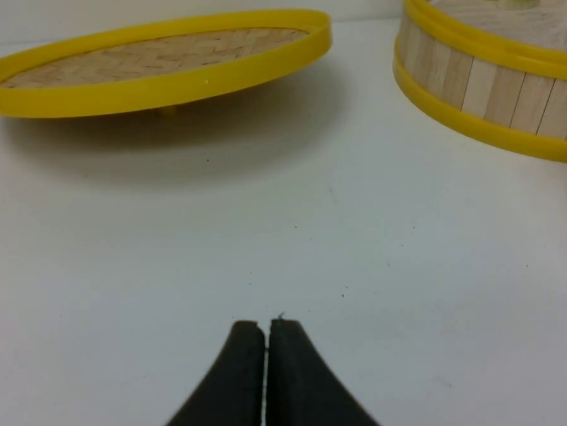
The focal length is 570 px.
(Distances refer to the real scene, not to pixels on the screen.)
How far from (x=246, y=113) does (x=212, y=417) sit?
37.6 cm

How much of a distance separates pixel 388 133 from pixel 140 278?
0.208 meters

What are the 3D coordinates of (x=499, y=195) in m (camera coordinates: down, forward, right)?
(-0.011, 0.361, 0.132)

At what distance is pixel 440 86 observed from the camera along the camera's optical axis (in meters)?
0.416

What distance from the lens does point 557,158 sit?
386 mm

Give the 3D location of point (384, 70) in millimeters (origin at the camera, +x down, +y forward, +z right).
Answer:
(-119, 486, 84)

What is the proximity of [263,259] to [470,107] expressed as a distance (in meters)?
0.186

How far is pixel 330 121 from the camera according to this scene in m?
0.428

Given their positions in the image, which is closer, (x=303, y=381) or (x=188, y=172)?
(x=303, y=381)

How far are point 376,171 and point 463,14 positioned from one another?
199mm

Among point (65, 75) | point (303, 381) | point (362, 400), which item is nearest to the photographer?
point (303, 381)

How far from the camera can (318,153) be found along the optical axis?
0.397 metres

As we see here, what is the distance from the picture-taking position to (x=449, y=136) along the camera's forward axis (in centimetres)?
41.2

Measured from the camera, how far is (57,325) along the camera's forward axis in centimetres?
28.6

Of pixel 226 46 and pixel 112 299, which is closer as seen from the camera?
pixel 112 299

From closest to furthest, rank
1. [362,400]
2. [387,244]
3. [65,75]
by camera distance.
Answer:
[362,400] → [387,244] → [65,75]

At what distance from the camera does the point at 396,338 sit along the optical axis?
0.278 m

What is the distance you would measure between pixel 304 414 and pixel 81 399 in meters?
0.205

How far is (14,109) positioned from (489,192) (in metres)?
0.298

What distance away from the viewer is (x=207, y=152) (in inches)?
15.78

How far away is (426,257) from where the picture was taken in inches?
12.61

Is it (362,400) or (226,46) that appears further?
(226,46)

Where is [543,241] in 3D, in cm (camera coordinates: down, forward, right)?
(1.6, 32.9, 14.5)
